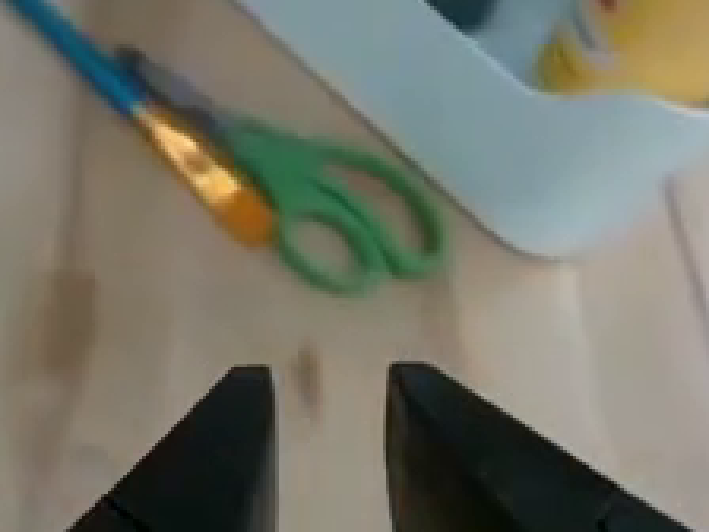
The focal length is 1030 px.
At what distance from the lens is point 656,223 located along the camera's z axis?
0.378 m

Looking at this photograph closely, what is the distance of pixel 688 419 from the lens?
33.0 centimetres

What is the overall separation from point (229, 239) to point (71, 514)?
99mm

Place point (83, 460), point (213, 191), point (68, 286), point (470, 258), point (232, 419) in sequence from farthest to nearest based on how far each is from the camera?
1. point (470, 258)
2. point (213, 191)
3. point (68, 286)
4. point (83, 460)
5. point (232, 419)

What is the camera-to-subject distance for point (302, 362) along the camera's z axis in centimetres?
29.3

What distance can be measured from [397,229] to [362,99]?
1.87 inches

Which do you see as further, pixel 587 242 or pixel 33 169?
pixel 587 242

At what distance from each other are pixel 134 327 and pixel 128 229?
0.034m

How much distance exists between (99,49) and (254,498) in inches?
10.94

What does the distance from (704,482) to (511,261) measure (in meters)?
0.088

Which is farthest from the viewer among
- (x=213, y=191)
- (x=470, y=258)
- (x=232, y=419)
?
(x=470, y=258)

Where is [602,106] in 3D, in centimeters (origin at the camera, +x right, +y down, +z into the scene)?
(6.6, -4.3, 28.9)

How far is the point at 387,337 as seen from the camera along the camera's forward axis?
1.009ft

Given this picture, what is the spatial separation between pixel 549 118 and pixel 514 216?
42 millimetres

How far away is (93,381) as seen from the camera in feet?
0.872

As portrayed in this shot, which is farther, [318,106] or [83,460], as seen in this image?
[318,106]

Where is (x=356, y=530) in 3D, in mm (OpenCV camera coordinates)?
(0, 68, 268)

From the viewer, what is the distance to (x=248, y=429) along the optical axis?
0.294ft

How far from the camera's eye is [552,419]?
31.1 cm

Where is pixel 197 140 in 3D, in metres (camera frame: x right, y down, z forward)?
(-0.050, -0.039, 0.323)

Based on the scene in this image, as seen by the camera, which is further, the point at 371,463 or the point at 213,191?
the point at 213,191

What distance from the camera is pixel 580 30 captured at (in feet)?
0.964

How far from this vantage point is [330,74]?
1.156 feet
